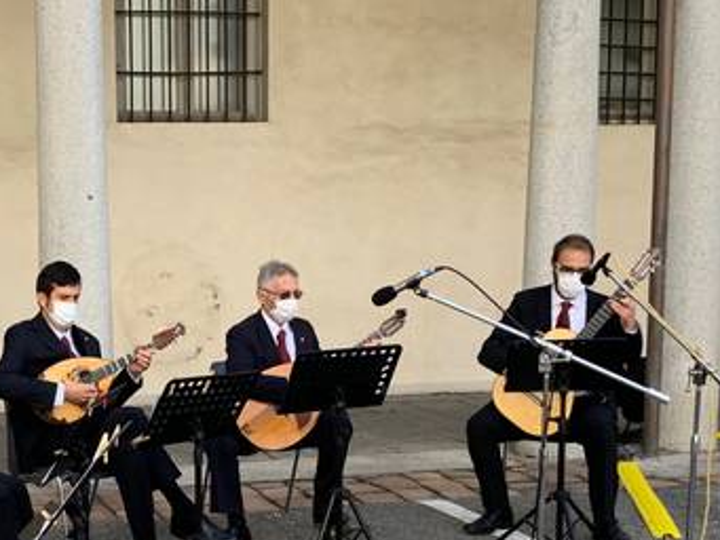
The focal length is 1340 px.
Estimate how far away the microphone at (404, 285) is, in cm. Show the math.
Opposite edges: (371, 301), (445, 267)
True size across the line of sight ≈ 27.4 cm
Size in the image = √((445 − 371)² + (301 − 267)²) = 81 px
Depth = focal length × true size ÷ size in the image = 1340 × 27.4 ÷ 81 = 453.3 cm
